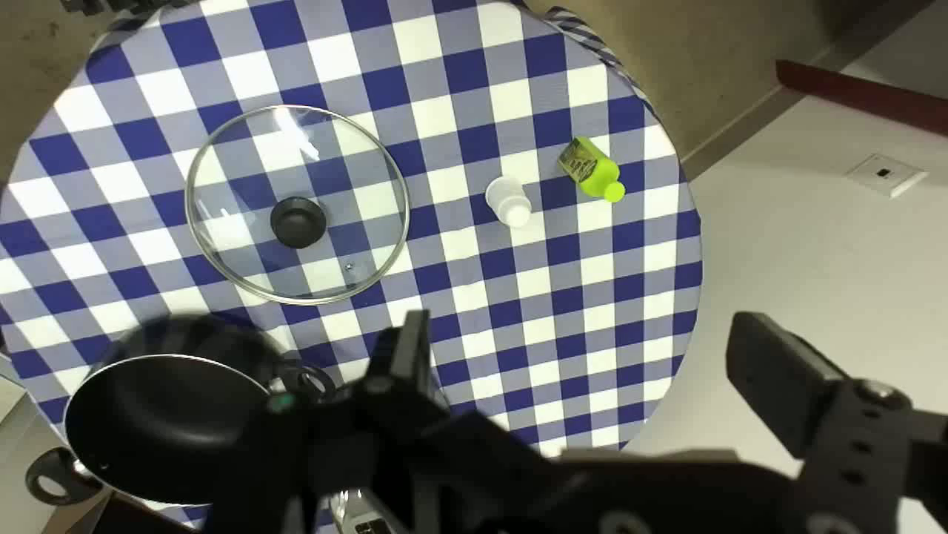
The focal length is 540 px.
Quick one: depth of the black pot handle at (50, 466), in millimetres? 645 mm
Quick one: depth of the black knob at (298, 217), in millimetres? 570 mm
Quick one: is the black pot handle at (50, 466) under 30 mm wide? No
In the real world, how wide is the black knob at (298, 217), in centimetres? 5.5 cm
